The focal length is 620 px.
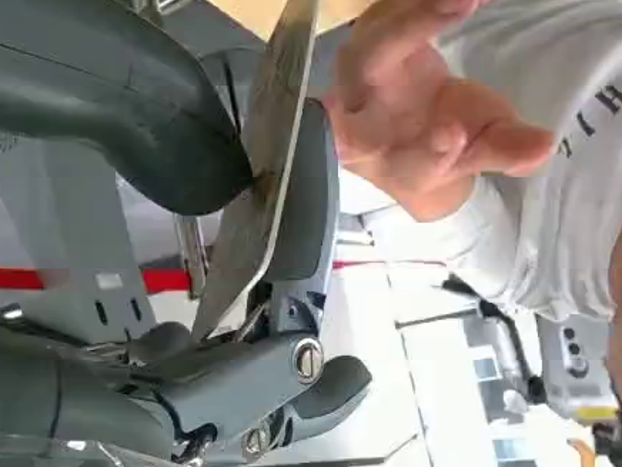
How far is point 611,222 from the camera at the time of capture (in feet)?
2.38

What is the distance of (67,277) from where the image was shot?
3.635 feet

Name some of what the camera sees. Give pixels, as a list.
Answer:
- thin card [271, 123]

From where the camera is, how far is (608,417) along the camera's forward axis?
1582 mm

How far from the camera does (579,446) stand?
157.9 centimetres

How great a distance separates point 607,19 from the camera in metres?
0.74

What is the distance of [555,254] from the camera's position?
0.76 m

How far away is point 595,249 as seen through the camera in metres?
0.73

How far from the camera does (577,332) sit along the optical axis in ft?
5.35
